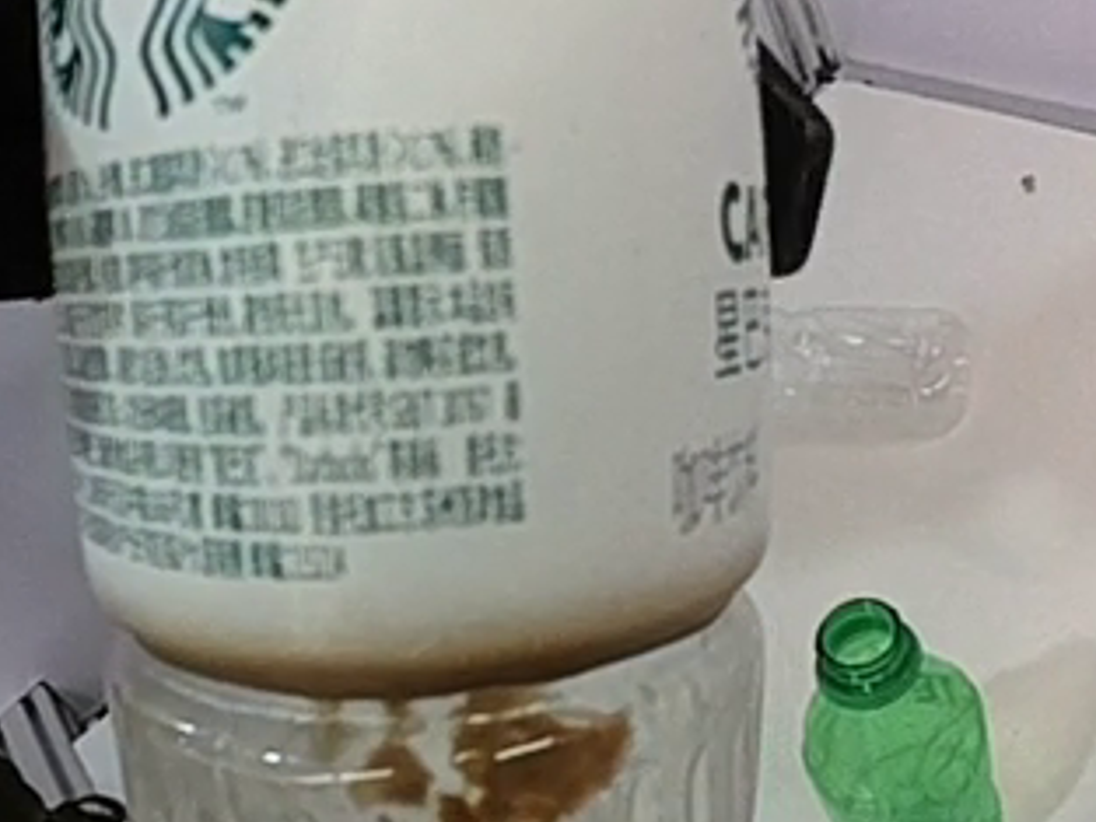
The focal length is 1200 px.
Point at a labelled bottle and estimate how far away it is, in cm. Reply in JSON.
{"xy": [400, 36], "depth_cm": 6.0}
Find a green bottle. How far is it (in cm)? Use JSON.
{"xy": [898, 718], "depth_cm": 32.2}
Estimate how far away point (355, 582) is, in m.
0.062
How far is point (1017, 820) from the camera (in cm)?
39.7
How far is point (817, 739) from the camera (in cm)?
34.1
